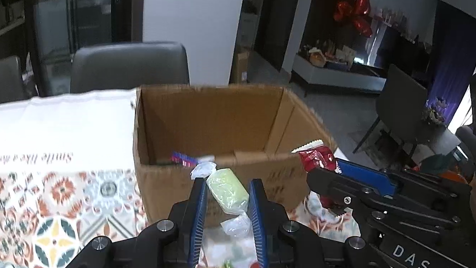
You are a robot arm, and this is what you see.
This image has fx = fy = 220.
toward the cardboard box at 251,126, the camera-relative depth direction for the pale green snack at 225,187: farther
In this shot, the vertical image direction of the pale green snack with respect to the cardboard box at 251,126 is down.
